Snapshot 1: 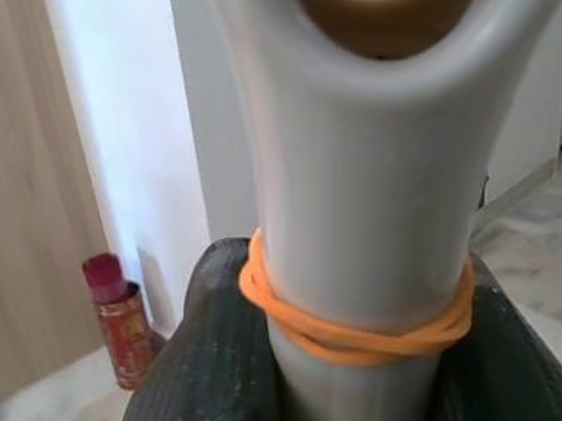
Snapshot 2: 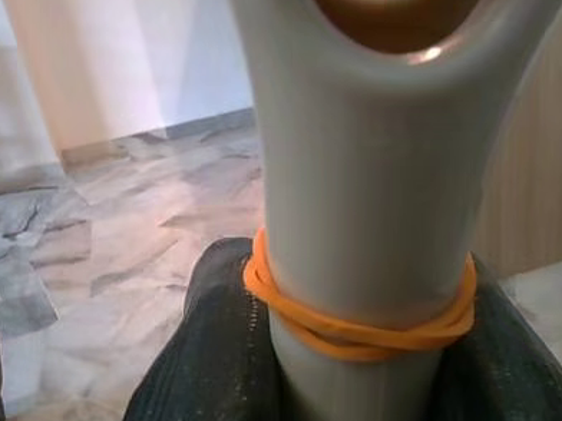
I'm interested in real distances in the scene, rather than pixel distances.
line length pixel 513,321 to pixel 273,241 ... 35 mm.
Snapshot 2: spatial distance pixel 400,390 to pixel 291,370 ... 12 mm.
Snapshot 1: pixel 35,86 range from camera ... 1190 mm.
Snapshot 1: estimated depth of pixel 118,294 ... 1197 mm.
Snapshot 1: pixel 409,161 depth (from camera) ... 62 mm.
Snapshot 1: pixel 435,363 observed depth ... 65 mm.
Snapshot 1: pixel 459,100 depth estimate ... 60 mm.
